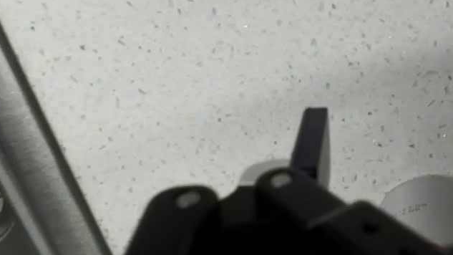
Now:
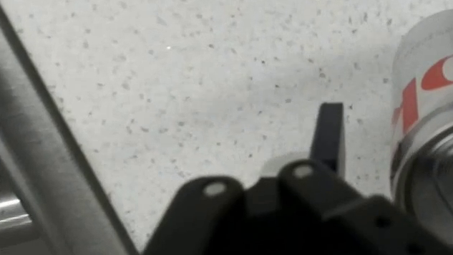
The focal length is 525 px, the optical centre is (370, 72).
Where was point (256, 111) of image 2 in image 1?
hidden
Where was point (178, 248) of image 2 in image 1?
on the gripper
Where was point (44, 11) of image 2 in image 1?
[93, 157]
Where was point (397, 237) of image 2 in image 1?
on the gripper
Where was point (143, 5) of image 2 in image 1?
[173, 157]
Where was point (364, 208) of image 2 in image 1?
on the gripper
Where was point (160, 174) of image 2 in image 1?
out of view
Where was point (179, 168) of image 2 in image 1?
out of view
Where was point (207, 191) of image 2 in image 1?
on the gripper
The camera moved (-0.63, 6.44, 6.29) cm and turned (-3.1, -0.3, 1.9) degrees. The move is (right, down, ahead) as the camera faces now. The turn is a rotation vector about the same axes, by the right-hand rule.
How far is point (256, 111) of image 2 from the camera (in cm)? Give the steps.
In image 1: hidden, so can't triangulate
Depth ≈ 24.8 cm
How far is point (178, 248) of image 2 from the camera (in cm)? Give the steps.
In image 1: it moves with the camera, so can't triangulate
Depth ≈ 9.4 cm
